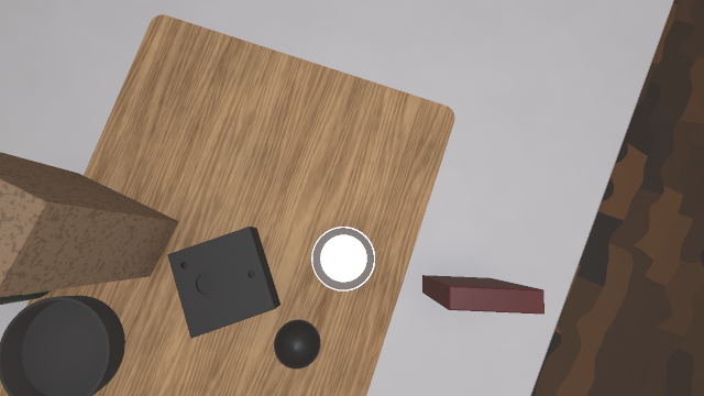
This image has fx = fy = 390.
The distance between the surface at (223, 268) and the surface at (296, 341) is 8.8 cm.
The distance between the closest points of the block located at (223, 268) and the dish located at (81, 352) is 6.6 cm.
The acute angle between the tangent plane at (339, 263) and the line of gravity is 90 deg.
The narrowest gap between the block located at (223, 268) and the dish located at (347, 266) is 4.0 cm.
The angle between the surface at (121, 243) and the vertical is 0 deg.
